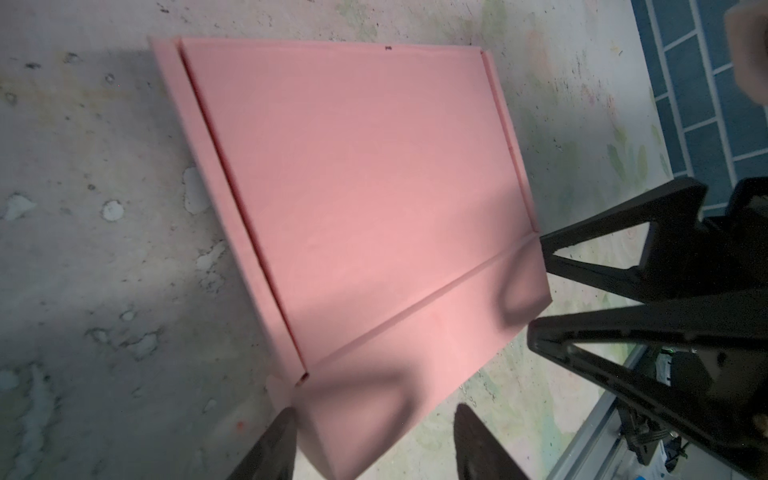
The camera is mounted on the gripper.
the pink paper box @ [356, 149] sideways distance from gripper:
0.6cm left
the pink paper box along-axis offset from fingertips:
5.0cm
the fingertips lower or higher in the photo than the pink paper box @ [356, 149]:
lower
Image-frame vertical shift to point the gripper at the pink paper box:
up
